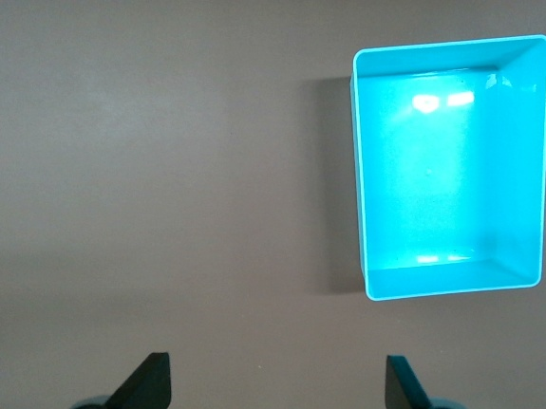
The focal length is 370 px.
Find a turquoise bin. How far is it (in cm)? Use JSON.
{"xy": [450, 116], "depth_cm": 55.0}
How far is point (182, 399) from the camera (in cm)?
63.5
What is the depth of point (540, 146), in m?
0.466
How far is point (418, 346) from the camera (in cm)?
62.3
